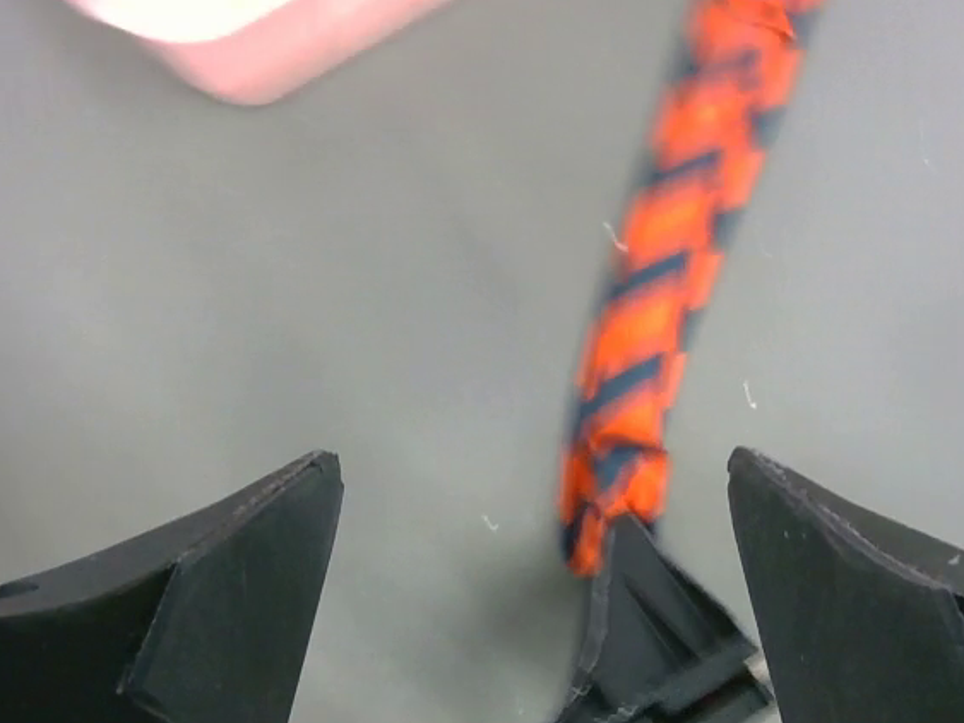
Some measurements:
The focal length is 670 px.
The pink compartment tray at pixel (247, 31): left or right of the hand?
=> left
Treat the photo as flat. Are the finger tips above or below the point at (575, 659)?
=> above
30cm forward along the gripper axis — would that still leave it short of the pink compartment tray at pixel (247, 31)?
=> no
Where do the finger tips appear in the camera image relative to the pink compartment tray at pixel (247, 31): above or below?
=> below
